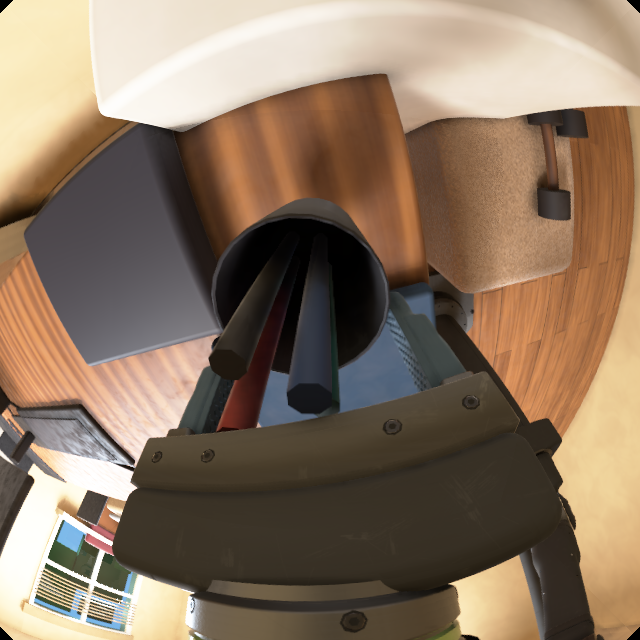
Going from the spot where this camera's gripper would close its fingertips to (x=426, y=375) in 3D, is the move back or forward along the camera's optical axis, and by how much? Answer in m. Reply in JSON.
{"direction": "back", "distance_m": 0.068}

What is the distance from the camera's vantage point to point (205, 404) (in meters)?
0.104

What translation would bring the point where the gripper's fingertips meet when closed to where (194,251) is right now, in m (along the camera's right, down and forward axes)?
(-0.125, -0.075, 0.095)

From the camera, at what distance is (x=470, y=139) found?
19.71 inches

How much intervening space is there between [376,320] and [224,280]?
0.086 meters

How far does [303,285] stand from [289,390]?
0.204 metres

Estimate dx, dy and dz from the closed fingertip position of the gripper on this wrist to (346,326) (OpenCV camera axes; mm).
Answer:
(22, 0, 23)

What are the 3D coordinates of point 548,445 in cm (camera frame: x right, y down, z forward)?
(54.5, 29.9, 42.1)

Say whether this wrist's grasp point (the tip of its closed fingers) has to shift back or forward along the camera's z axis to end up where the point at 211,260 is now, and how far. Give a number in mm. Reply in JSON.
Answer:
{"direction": "forward", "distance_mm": 129}

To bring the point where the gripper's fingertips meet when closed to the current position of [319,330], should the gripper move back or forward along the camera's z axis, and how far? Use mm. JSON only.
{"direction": "back", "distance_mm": 72}

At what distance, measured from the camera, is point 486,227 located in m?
0.617

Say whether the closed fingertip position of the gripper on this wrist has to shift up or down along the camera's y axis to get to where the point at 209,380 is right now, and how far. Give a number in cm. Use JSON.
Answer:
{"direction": "down", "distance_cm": 2.4}

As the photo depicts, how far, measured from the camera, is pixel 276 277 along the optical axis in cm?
12.4

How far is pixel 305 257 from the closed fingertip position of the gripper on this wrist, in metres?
0.112

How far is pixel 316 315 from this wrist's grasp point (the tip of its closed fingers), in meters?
0.064

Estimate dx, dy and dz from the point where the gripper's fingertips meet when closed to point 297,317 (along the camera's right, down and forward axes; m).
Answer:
(-0.013, -0.007, 0.053)

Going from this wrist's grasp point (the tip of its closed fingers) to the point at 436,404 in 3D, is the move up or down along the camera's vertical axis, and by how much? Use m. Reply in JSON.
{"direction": "down", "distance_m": 0.016}

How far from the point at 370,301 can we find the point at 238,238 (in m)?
0.088

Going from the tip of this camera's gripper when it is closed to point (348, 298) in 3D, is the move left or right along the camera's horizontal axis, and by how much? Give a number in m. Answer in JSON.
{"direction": "right", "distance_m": 0.027}

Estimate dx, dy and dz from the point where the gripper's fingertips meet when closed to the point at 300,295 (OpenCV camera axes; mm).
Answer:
(-13, -27, 89)
